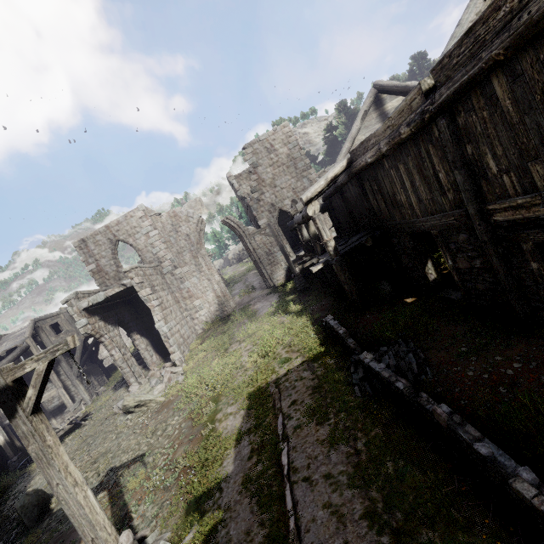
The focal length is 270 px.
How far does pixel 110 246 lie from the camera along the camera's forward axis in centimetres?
2062

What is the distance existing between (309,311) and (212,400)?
19.0 feet

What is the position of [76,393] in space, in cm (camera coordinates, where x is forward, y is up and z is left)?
(2258, -1012, 1619)

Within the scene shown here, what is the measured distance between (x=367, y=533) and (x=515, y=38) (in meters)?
7.30

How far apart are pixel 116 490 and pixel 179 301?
13.7 metres

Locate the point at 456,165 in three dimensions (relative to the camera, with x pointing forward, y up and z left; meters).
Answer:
(5.65, 2.22, -3.84)

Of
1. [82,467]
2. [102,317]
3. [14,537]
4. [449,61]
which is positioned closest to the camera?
[449,61]

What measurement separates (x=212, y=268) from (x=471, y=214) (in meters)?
18.3

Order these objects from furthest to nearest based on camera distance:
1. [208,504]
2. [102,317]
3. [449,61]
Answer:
[102,317] → [208,504] → [449,61]

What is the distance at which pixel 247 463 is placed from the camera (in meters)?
6.38

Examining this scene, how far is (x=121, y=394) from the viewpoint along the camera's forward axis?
18.1 meters

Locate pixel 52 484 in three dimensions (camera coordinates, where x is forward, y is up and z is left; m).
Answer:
(4.46, -3.49, 3.60)

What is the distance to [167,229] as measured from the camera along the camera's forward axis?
21250 mm

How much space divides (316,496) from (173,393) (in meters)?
9.52

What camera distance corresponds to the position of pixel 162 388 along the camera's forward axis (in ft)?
44.6

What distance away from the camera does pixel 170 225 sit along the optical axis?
21.3 m

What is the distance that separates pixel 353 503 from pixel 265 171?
21.1 meters

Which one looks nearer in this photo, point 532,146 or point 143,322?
point 532,146

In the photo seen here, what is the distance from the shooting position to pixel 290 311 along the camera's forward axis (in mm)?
14664

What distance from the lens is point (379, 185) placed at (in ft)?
30.3

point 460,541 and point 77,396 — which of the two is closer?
point 460,541

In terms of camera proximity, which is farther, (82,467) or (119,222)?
(119,222)

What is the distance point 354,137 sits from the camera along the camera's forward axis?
1452 centimetres
